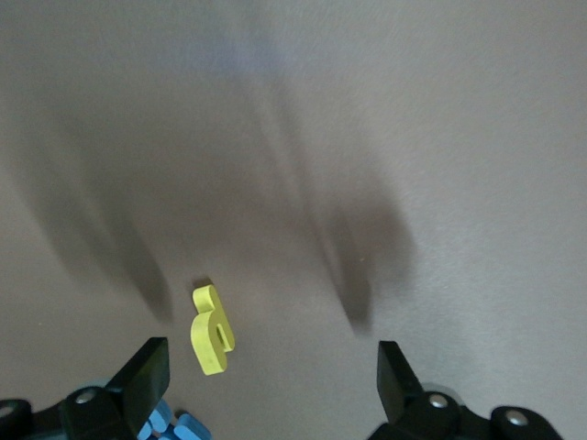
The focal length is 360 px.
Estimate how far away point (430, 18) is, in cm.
12.6
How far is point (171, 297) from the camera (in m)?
0.167
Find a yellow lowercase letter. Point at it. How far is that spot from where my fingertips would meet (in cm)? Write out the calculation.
Where the fingertips would meet: at (274, 358), depth ≈ 16.4 cm
Yellow lowercase letter: at (211, 330), depth ≈ 15.3 cm
Forward = object depth - fingertip depth = 15.3 - 16.4 = -1.1 cm
Right of the fingertips ≈ -2.6 cm
Down from the fingertips ≈ -1.6 cm
Distance = √(forward² + right² + down²) = √((-1.1)² + (-2.6)² + (-1.6)²) = 3.2 cm
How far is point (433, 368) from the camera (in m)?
0.168
